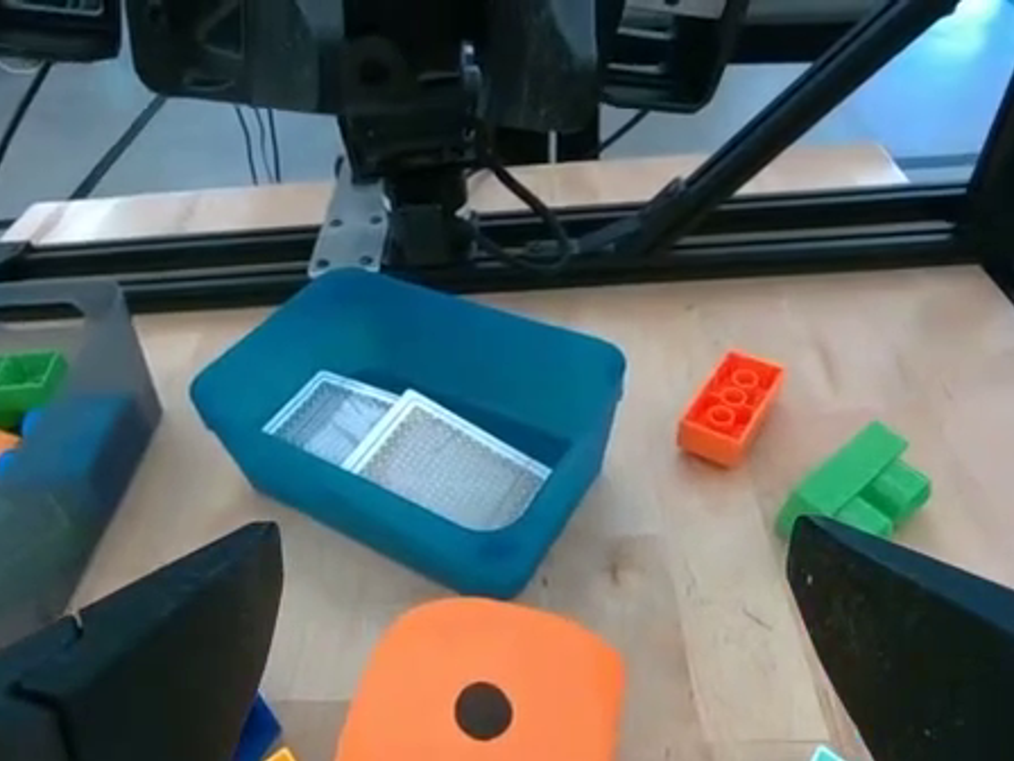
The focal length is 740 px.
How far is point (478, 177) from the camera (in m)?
0.596
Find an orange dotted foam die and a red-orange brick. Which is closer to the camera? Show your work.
Orange dotted foam die: pixel (480, 703), depth ≈ 21.8 cm
Red-orange brick: pixel (729, 404), depth ≈ 37.5 cm
Depths: 21.8 < 37.5
Closer: orange dotted foam die
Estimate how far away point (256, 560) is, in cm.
9.6
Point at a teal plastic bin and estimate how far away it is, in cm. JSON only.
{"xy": [390, 528], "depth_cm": 32.1}
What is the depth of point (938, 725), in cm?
7.7
